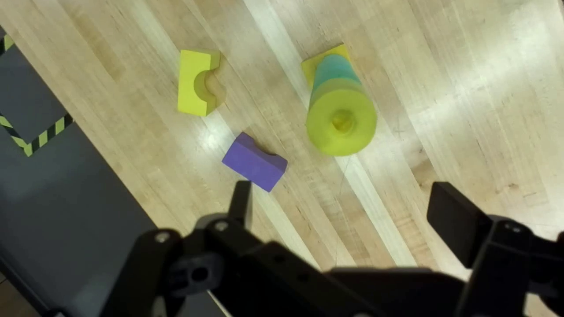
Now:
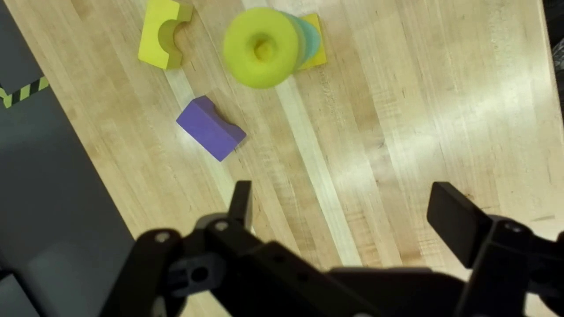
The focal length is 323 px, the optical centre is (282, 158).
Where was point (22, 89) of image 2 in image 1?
[40, 136]
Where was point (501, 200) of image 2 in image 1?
[545, 184]
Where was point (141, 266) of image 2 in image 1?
on the gripper
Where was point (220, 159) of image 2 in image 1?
[268, 190]
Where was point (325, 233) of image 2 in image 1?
[376, 240]
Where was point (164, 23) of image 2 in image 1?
[198, 75]
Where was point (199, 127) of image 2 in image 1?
[245, 164]
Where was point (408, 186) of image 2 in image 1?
hidden
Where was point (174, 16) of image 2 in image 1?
[207, 67]
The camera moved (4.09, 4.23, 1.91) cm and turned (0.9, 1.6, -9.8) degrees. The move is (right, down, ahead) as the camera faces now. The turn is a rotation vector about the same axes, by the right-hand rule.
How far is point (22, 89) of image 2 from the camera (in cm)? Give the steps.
In image 1: (40, 136)
Lens distortion: small
Corrected for the turn = (40, 136) rotated by (-0.9, -1.6, 9.8) degrees = (33, 98)
Shift in x = 33 - 22 = 11 px
Pixels from centre = 33 - 282 = -249 px
Depth = (focal length * move right - pixels from centre * move ahead) / shift = (323 * 4.09 - (-249) * 1.91) / 11 = (1321.07 - (-475.59)) / 11 = 1796.66 / 11 = 163.3 cm
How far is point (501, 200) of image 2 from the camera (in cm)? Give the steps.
In image 1: (545, 184)
Lens distortion: small
Corrected for the turn = (545, 184) rotated by (-0.9, -1.6, 9.8) degrees = (523, 231)
Shift in y = 231 - 200 = 31 px
Pixels from centre = 231 - 158 = 73 px
Depth = (focal length * move down - pixels from centre * move ahead) / shift = (323 * 4.23 - 73 * 1.91) / 31 = (1366.29 - 139.43) / 31 = 1226.86 / 31 = 39.6 cm
